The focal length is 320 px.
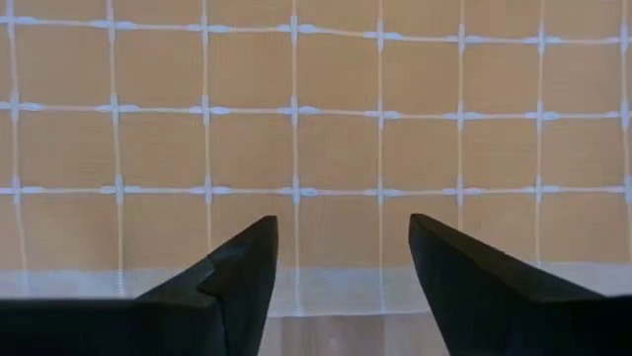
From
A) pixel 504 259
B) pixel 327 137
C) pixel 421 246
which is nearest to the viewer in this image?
pixel 504 259

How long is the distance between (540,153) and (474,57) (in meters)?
0.050

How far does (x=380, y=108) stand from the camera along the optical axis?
0.424 feet

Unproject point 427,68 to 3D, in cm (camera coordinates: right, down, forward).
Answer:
(4.6, -4.4, 12.9)

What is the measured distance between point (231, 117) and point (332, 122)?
1.56 inches

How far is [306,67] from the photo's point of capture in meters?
0.125

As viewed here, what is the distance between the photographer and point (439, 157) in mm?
133

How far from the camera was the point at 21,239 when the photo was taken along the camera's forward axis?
12.2 cm

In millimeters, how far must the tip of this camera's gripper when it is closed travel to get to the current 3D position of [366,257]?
30

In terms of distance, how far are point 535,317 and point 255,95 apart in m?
0.109

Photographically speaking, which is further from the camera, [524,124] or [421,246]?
[524,124]

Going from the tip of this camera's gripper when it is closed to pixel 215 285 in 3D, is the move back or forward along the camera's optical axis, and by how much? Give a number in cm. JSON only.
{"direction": "back", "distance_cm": 4.9}

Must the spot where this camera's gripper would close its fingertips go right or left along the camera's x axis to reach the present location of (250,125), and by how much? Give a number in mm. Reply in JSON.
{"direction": "left", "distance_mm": 36}

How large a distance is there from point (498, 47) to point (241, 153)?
0.114m

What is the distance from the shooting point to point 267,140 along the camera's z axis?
0.417 ft

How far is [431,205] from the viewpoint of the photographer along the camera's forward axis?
134 mm

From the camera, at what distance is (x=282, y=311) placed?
0.131 meters

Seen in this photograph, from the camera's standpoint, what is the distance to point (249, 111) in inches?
4.94

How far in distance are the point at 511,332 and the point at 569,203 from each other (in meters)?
0.109

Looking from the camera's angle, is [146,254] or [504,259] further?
[146,254]

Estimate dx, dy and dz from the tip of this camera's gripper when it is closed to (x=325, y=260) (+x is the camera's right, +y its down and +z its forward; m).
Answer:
(-0.006, 0.015, 0.023)

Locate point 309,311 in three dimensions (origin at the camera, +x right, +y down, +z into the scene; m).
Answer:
(-0.002, 0.055, 0.132)

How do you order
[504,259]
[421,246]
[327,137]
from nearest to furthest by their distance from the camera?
[504,259] → [421,246] → [327,137]

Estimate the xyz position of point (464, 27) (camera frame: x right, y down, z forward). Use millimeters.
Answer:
(61, -61, 129)

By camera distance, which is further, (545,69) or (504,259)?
(545,69)

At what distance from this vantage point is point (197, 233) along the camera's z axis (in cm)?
12.8

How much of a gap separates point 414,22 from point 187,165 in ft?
0.348
